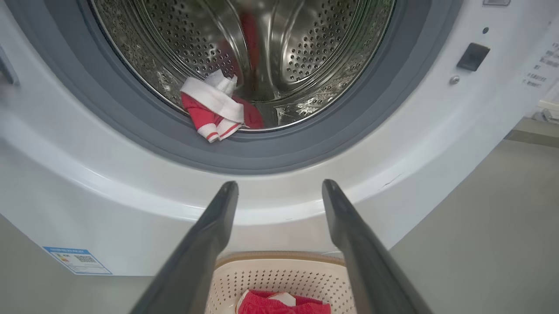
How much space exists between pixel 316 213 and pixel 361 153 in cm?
10.5

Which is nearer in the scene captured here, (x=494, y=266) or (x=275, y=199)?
(x=275, y=199)

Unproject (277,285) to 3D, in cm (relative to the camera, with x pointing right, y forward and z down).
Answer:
(-0.4, 40.6, 25.5)

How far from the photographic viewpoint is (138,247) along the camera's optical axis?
12.63 inches

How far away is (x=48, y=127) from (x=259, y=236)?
0.28 metres

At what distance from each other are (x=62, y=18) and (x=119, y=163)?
5.35 inches

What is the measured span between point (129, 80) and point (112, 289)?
40.8 cm

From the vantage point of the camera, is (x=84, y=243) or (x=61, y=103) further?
(x=84, y=243)

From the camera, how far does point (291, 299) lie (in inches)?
14.82

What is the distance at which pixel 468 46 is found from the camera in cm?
17.2

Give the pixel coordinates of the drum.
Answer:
[305, 52]

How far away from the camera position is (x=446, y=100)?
20.5 cm

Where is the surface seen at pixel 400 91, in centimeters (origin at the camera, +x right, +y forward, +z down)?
(11.2, 19.4, -5.7)

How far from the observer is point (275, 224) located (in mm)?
304

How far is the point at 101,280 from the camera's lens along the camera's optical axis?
396 millimetres

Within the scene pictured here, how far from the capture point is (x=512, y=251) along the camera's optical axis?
0.57 metres

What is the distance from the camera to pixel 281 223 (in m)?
0.30

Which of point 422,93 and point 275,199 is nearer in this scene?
point 422,93
